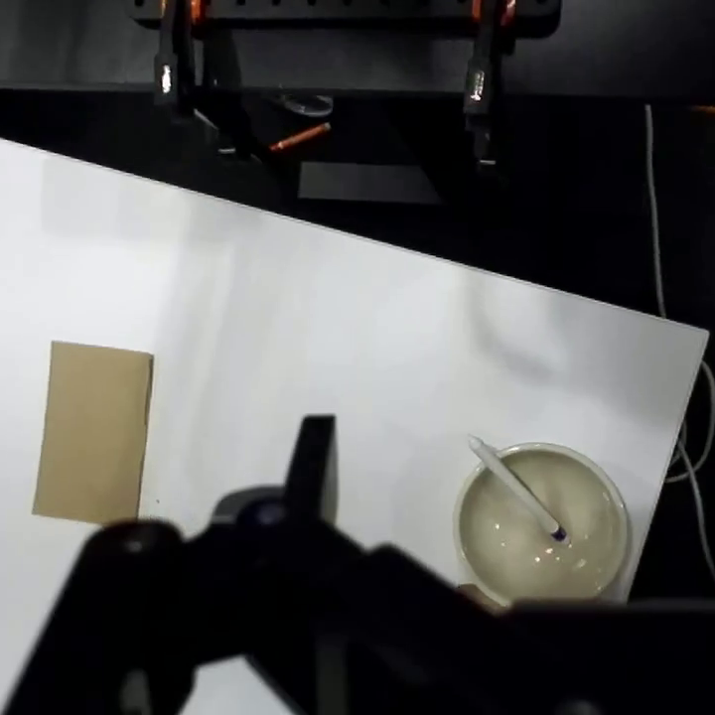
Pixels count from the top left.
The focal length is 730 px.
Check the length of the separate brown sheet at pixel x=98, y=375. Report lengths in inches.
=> 6.3
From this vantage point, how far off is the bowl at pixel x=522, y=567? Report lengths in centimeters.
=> 60.0
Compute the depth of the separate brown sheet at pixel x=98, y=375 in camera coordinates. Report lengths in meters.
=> 0.663
